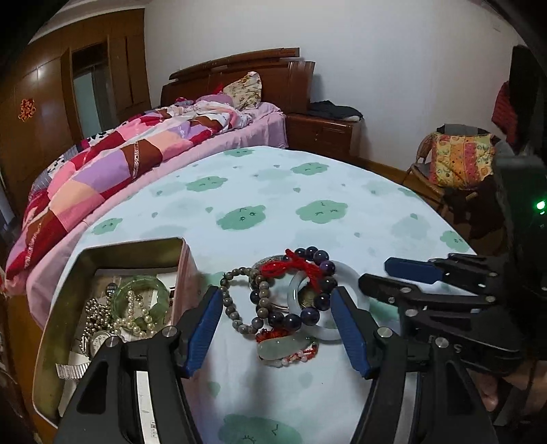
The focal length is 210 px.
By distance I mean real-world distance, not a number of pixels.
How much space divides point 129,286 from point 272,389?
0.546 feet

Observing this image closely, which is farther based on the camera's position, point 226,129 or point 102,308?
point 226,129

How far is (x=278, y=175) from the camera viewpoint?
0.34m

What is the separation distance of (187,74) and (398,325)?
278.2 centimetres

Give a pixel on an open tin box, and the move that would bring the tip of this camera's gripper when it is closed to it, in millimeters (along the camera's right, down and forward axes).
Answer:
(102, 252), offset (-193, -15, 45)

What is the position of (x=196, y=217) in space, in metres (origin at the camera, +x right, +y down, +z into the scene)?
(-0.109, -0.025, 0.274)

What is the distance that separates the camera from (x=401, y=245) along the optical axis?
218mm

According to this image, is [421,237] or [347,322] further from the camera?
[421,237]

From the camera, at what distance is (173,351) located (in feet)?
0.22

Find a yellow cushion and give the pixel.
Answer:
(458,161)

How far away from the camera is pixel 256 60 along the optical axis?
1384 mm

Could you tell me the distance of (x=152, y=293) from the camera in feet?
0.59

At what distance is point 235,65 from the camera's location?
4.871 ft

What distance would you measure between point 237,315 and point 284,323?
0.04 m

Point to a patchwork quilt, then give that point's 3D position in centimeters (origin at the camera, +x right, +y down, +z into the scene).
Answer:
[112, 163], at (-67.4, -29.5, 63.5)

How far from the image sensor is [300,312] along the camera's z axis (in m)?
0.15

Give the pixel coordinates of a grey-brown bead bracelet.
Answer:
(236, 307)

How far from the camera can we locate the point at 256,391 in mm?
121

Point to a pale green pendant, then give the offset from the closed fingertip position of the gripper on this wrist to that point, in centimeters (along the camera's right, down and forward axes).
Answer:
(279, 347), offset (0.3, 4.7, 0.8)

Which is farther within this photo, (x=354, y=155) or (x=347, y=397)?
(x=354, y=155)

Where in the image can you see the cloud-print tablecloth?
(274, 191)

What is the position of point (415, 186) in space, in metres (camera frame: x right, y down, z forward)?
(0.761, -0.264, 0.944)

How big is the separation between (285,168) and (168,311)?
0.29 m
